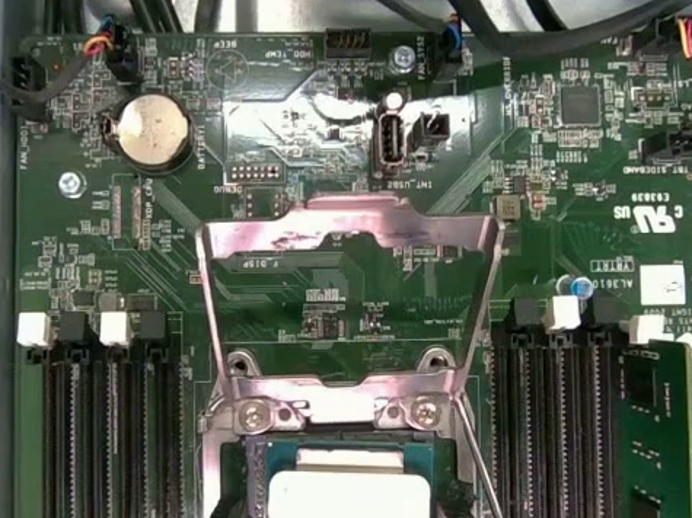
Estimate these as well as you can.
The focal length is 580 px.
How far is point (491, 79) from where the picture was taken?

17.3cm

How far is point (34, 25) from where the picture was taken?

17.2cm

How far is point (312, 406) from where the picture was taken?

15.8cm

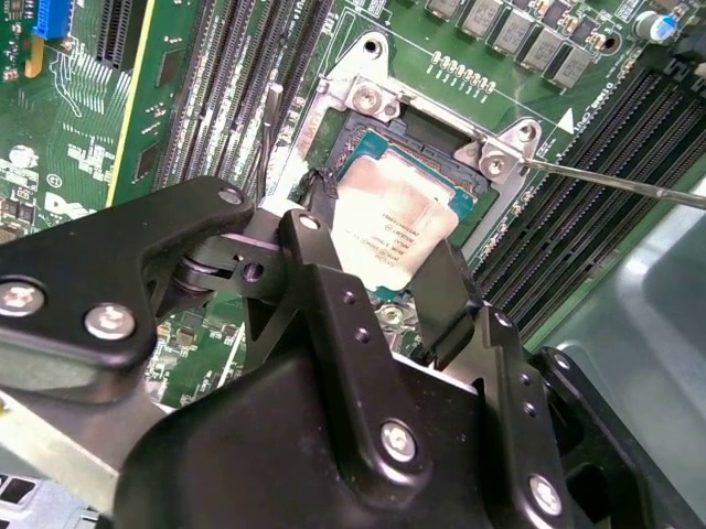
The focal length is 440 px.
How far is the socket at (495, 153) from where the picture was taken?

13.9cm

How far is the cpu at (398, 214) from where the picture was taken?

14.5cm

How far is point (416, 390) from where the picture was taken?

8.5cm

